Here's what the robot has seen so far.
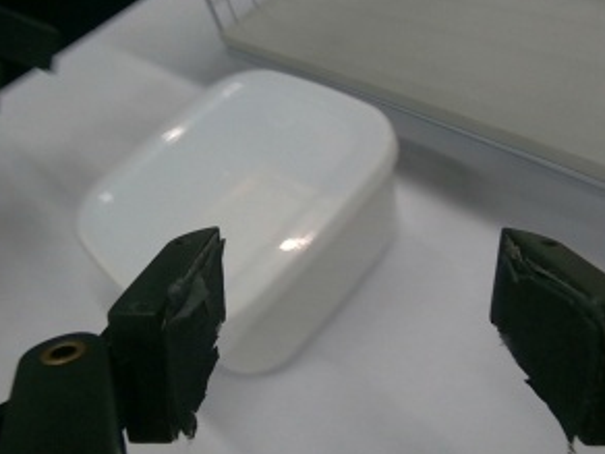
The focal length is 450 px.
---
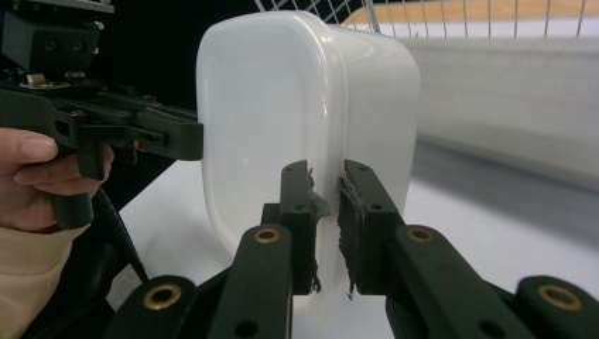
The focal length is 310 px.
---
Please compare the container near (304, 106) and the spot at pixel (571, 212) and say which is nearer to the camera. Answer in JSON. {"result": "container near (304, 106)"}
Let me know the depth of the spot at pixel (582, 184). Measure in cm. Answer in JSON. {"result_cm": 21.2}
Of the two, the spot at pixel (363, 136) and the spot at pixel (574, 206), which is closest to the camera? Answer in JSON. {"result": "spot at pixel (363, 136)"}
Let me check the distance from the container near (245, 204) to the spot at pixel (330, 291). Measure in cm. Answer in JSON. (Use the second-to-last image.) {"result_cm": 6.5}
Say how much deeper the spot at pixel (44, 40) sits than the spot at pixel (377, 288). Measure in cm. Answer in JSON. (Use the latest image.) {"result_cm": 10.9}
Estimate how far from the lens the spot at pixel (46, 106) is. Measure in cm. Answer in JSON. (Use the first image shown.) {"result_cm": 40.1}
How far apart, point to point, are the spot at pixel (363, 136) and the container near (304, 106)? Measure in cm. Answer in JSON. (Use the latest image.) {"result_cm": 3.5}
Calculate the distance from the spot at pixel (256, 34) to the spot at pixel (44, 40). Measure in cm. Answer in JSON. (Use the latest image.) {"result_cm": 14.8}
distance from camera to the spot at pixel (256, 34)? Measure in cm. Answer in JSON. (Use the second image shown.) {"result_cm": 13.9}
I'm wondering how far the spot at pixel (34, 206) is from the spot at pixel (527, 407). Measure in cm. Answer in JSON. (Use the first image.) {"result_cm": 32.7}
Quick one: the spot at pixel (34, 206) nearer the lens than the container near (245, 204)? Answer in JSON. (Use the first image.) {"result": false}
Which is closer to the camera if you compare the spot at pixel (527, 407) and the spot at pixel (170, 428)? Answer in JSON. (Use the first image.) {"result": "spot at pixel (170, 428)"}
